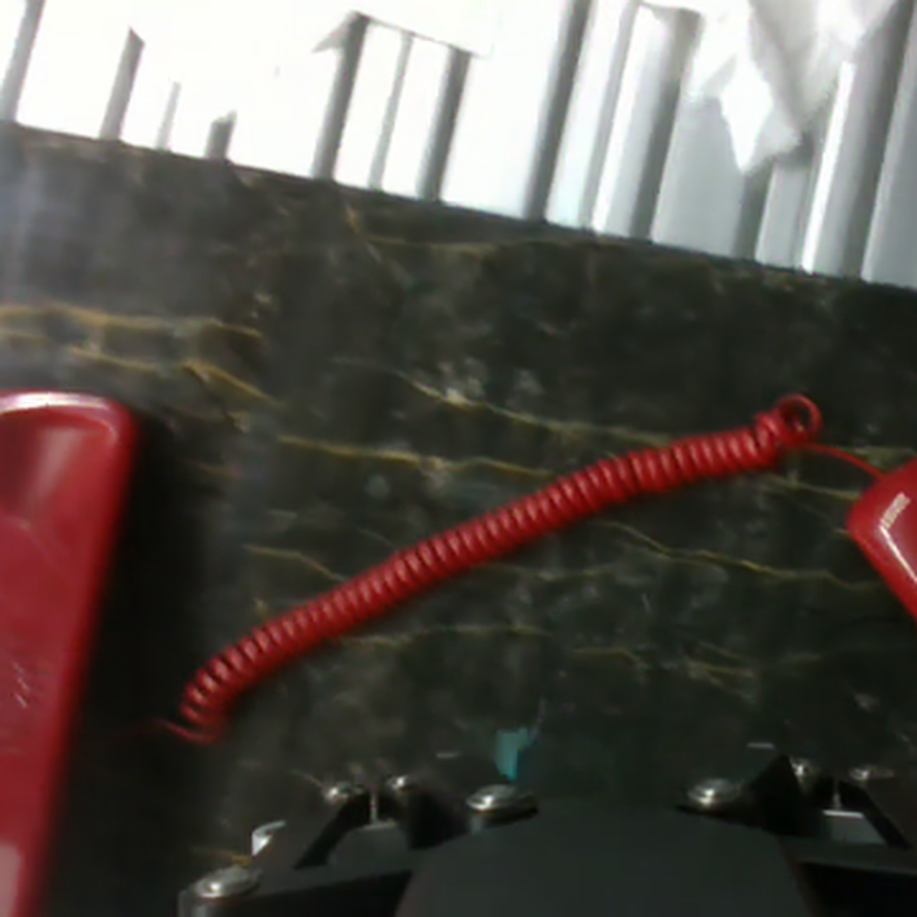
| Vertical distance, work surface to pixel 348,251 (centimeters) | 0.0 |
